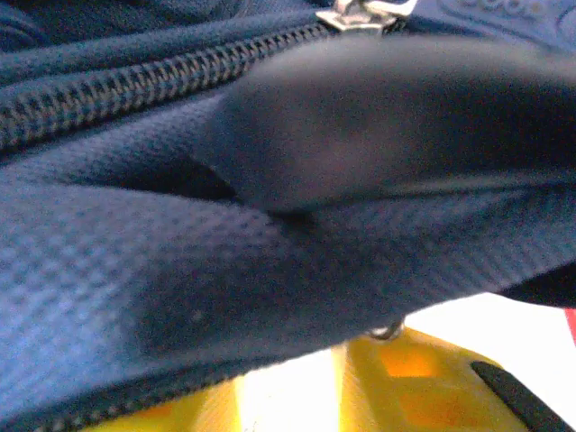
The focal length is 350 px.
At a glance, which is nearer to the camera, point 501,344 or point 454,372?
point 454,372

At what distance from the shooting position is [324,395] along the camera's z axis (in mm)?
165

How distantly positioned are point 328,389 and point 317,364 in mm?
12

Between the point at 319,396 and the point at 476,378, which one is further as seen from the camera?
the point at 319,396

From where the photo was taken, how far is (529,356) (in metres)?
0.205

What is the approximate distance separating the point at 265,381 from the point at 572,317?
20.3 cm

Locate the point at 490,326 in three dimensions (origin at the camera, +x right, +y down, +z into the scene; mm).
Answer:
(119, 65, 206)

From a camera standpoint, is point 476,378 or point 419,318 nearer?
point 476,378

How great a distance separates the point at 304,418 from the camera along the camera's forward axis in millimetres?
159

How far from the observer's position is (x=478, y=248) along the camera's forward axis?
5.7cm

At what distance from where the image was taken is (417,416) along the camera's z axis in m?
0.060

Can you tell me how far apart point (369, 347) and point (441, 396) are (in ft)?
0.050

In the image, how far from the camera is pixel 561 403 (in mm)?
198

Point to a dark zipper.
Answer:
(135, 89)

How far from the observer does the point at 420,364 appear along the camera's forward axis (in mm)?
70

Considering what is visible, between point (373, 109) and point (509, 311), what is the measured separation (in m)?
0.212

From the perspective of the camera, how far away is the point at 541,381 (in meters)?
0.200

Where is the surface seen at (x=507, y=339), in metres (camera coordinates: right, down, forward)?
(0.128, 0.072, 0.205)
